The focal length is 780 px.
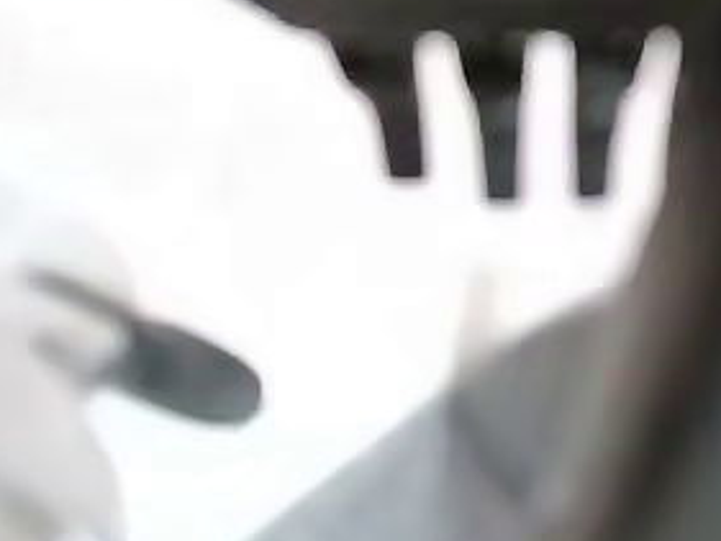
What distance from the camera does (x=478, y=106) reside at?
157mm

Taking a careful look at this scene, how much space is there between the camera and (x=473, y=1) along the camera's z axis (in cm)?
6.4

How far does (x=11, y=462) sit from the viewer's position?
18.9 cm

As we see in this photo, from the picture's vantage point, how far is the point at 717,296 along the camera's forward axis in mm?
52

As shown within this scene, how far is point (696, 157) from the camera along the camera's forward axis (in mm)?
56

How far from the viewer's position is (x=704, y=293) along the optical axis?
5.3 cm

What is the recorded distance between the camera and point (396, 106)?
15.6 cm

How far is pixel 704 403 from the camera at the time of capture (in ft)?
0.18
